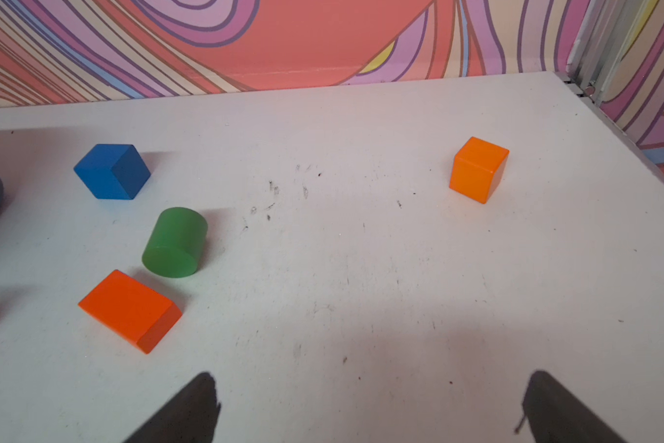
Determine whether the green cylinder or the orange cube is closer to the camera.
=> The green cylinder
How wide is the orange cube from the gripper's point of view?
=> 35 mm
